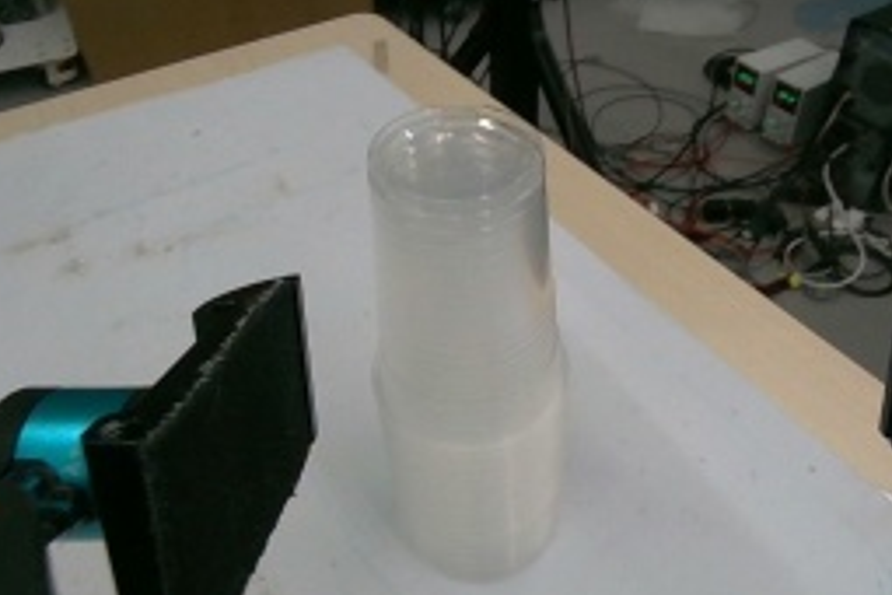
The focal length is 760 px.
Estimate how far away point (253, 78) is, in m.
0.623
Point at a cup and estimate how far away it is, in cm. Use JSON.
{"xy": [470, 358], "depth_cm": 22.6}
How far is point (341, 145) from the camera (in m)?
0.549
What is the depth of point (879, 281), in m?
1.390
